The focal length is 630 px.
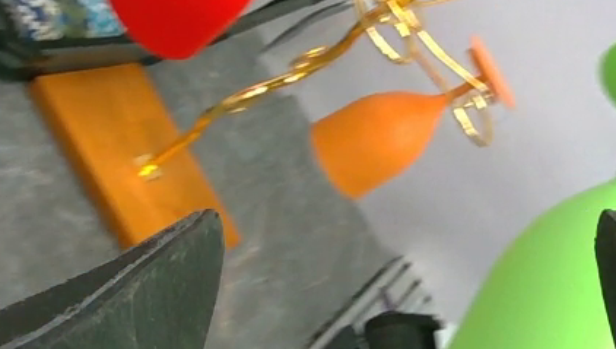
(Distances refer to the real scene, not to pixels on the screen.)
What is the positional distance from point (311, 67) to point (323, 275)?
13.25 inches

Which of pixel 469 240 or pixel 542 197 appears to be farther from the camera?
pixel 469 240

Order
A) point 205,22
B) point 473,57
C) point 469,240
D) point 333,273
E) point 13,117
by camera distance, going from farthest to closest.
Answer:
point 469,240 → point 333,273 → point 13,117 → point 473,57 → point 205,22

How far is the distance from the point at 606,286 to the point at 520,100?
2.392ft

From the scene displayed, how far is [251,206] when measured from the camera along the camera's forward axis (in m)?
0.74

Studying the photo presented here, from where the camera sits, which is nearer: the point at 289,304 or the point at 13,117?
the point at 13,117

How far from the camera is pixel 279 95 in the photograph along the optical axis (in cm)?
88.8

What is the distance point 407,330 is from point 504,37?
420mm

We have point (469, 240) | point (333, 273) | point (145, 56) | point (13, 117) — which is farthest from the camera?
point (469, 240)

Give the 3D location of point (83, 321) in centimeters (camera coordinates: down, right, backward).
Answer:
(2.0, -3.0, -9.3)

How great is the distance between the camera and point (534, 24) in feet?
2.56

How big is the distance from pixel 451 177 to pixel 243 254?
0.34m

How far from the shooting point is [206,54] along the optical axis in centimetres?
80.6

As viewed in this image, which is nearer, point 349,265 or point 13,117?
point 13,117

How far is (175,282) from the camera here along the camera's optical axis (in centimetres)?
12.4

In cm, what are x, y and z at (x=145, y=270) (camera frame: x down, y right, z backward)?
(1.6, -2.6, -11.1)

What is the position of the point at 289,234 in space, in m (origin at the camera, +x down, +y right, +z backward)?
(0.071, -0.019, -0.773)

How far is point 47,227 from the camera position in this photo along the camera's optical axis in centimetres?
54.8

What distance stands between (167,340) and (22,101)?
0.52 metres

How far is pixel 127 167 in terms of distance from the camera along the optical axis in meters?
0.61

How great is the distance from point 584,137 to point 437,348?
0.37 m

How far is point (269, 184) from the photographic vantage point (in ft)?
2.58

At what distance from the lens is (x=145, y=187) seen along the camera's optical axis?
24.16 inches
